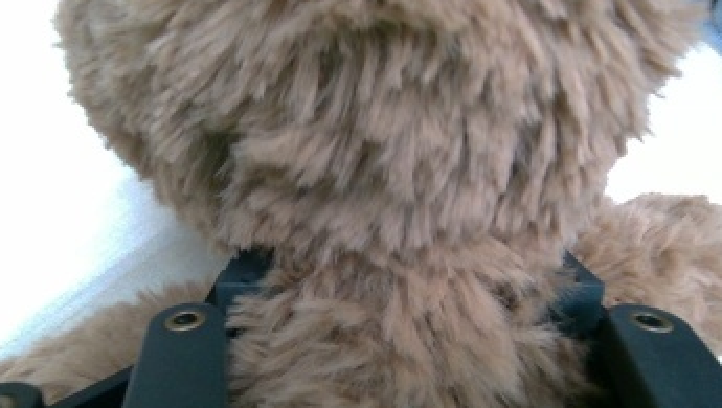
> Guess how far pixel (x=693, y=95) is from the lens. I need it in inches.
10.2 in
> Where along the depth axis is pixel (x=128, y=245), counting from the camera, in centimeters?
14.5 cm
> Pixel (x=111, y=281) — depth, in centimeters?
14.0 cm
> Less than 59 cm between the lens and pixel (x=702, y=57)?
Yes
